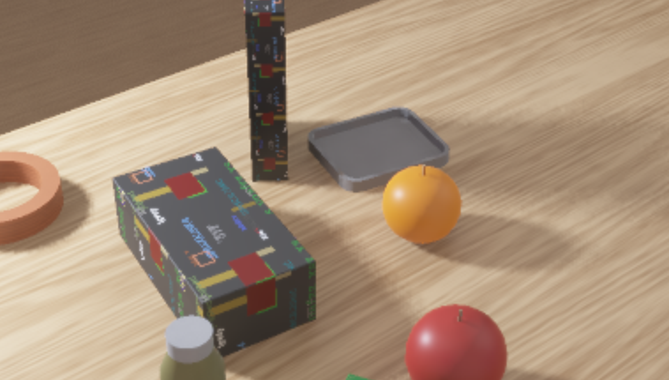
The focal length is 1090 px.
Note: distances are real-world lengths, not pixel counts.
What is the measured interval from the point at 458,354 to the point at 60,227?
15.51 inches

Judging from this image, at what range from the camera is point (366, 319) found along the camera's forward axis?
882mm

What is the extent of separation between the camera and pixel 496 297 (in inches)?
35.50

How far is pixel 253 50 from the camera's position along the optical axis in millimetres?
944

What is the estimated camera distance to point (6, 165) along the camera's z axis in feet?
3.33

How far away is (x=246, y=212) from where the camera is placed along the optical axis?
35.02 inches

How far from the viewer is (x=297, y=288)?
0.85 metres

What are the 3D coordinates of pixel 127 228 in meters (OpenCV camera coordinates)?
(-0.172, 0.032, 0.932)

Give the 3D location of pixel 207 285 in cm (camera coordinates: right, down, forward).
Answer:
(-9.3, 7.0, 82.0)

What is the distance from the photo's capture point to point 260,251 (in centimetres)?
85.1

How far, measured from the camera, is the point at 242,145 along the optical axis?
3.529ft
